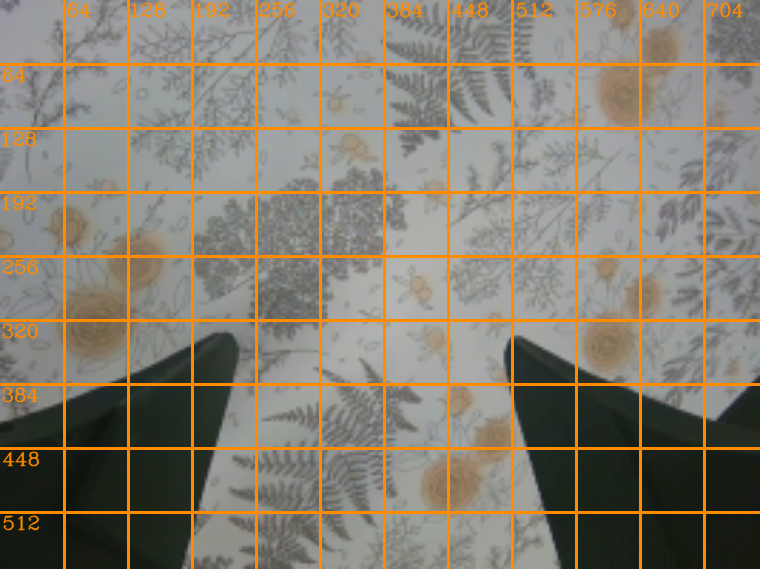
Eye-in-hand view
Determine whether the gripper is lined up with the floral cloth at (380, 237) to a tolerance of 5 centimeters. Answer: No
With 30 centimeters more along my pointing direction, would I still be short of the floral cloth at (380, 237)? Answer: No
